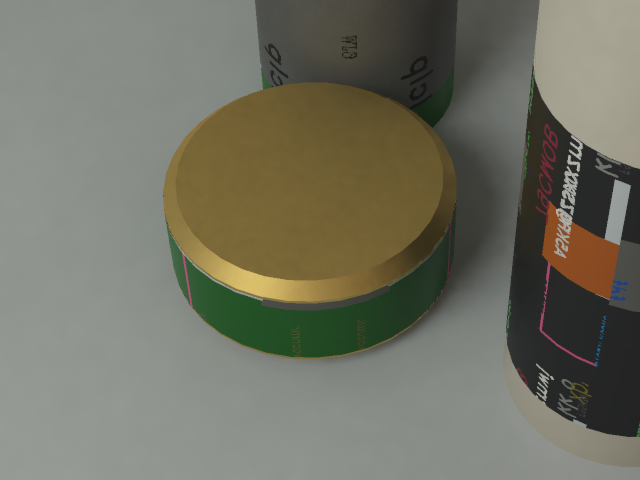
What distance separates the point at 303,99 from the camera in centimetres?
45.6

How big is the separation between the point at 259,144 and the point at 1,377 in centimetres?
10.0

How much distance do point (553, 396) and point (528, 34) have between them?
165 mm

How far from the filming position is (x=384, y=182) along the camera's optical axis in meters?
0.434

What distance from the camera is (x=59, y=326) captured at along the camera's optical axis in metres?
0.449

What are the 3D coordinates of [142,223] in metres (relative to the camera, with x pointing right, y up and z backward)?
(-0.055, 0.005, -0.473)

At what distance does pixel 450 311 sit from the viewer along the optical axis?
44.7 centimetres

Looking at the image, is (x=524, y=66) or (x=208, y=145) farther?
(x=524, y=66)

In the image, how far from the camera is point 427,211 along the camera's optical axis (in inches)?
16.78

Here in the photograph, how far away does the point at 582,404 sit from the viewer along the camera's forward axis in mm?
396

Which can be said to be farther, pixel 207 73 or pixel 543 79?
pixel 207 73

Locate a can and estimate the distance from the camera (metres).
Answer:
[311, 219], 0.426 metres

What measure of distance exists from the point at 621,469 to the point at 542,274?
7.1 centimetres

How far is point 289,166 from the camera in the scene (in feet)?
1.440

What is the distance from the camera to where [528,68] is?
512mm

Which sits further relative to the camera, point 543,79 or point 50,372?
point 50,372

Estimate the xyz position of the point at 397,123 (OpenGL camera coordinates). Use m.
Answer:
(0.023, 0.034, -0.449)

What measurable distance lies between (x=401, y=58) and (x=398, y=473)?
0.421 ft
